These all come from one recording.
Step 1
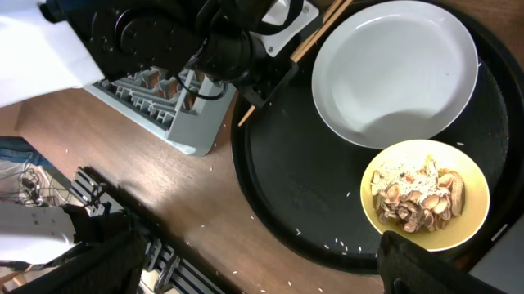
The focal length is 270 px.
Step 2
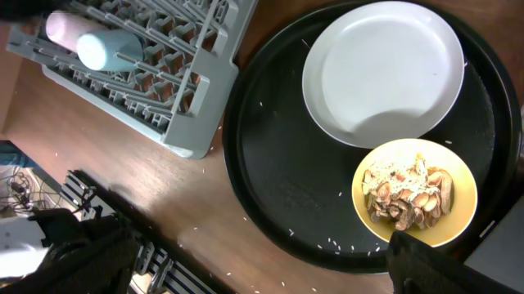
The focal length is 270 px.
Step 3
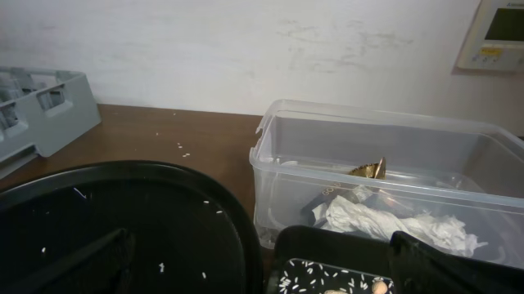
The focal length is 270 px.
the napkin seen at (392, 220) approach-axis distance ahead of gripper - 0.148 metres.
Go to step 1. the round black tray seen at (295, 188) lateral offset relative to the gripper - 0.051 metres to the right.
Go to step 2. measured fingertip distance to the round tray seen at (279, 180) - 0.311 metres.
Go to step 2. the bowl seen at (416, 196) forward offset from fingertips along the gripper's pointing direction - 0.189 metres.
